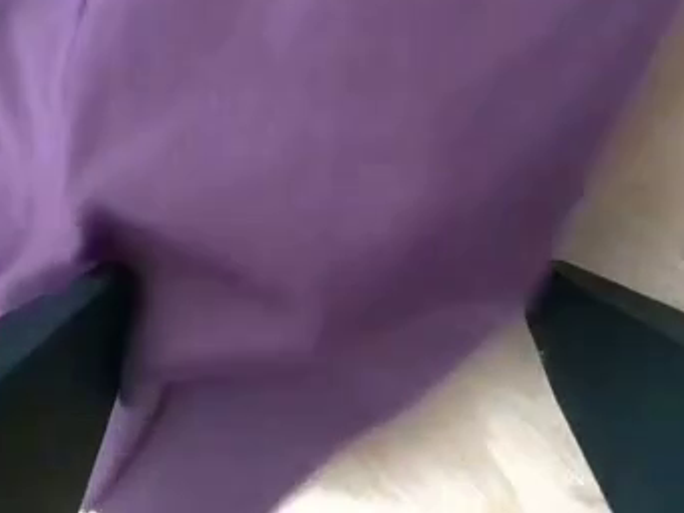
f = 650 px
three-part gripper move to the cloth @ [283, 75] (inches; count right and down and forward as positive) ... [-0.3, -1.4, 0.2]
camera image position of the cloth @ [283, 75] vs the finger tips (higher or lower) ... higher
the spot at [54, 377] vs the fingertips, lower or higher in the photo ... lower
